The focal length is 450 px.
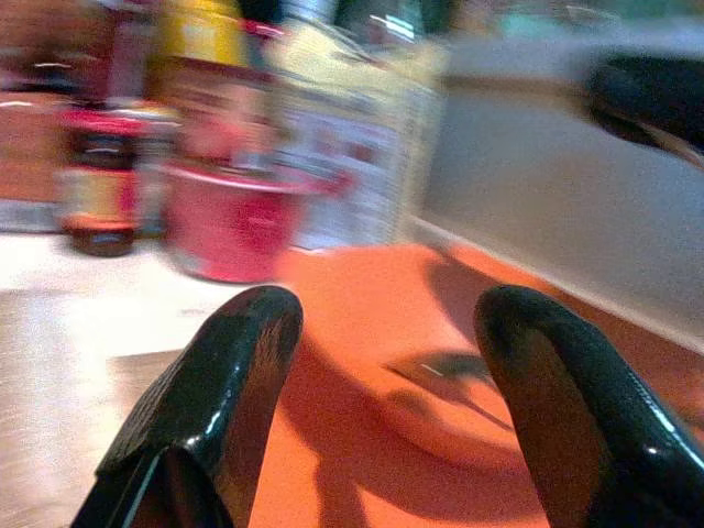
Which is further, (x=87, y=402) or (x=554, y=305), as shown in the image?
(x=87, y=402)

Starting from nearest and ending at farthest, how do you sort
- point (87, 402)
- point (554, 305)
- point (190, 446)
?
1. point (190, 446)
2. point (554, 305)
3. point (87, 402)

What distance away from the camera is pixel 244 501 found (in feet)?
0.232

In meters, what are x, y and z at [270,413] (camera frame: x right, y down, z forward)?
(-0.016, 0.028, 0.082)

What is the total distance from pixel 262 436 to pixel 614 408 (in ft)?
0.180

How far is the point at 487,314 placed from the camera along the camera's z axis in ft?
0.325

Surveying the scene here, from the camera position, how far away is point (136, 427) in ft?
0.200

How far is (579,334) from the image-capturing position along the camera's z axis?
0.073 m

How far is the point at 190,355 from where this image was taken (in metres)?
0.070

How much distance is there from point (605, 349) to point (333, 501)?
105 mm

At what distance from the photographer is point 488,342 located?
0.097 metres

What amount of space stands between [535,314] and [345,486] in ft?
0.320

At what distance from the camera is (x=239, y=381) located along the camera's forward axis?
64mm

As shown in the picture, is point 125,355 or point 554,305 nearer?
point 554,305

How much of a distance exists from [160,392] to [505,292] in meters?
0.069

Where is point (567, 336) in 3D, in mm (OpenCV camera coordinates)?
(35, 12, 73)

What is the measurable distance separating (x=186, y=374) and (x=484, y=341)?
6.4 cm

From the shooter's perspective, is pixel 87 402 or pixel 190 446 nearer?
pixel 190 446

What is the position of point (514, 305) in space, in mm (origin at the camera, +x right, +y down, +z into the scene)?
(32, 8, 90)

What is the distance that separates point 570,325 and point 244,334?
5.5 cm

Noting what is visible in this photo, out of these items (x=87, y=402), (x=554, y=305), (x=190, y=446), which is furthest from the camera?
(x=87, y=402)

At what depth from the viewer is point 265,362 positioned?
0.245ft

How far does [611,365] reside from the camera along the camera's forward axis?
67 millimetres
